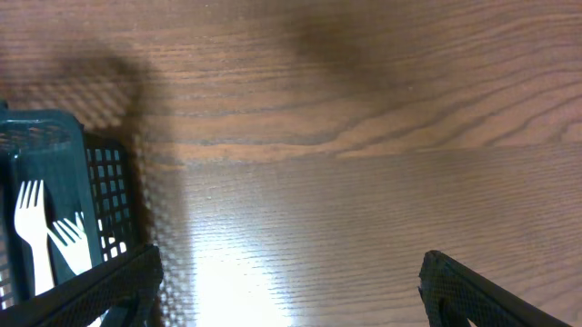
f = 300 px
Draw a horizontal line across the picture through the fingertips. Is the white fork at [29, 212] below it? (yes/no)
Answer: No.
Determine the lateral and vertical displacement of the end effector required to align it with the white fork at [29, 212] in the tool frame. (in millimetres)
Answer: left 224, then down 73
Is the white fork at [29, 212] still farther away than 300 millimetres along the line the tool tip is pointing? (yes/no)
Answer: No.
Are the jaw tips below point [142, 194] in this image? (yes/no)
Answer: Yes.
